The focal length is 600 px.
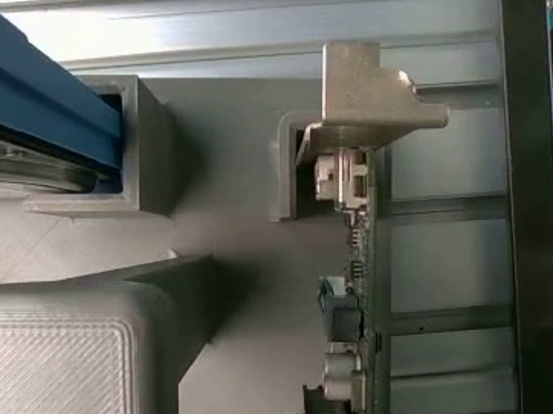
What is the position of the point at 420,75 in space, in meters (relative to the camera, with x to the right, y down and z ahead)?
(0.051, -0.046, 0.217)

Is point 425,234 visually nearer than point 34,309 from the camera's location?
No

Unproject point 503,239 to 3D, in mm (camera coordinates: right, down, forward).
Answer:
(82, 12, 214)

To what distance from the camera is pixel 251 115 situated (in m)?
0.213

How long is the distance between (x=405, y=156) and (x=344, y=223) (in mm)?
33

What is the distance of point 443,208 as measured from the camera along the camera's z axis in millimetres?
215

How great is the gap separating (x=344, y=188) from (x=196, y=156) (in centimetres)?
8.4

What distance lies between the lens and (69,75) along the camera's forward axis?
13.5cm

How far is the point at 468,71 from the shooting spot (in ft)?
0.710

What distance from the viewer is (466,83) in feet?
0.709

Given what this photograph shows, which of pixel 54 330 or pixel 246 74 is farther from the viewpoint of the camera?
pixel 246 74

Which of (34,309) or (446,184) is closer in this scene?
(34,309)

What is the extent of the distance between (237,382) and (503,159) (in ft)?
0.395

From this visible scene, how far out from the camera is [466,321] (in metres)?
0.213

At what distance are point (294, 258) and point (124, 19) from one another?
0.338ft

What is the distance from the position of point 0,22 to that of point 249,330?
135 millimetres

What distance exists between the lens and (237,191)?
212 mm

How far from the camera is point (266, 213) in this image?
0.691ft

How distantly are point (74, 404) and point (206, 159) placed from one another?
14.8cm

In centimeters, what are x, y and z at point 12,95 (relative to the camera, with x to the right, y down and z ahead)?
(-4.5, -1.9, 10.8)

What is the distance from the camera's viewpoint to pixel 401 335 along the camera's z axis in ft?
0.702
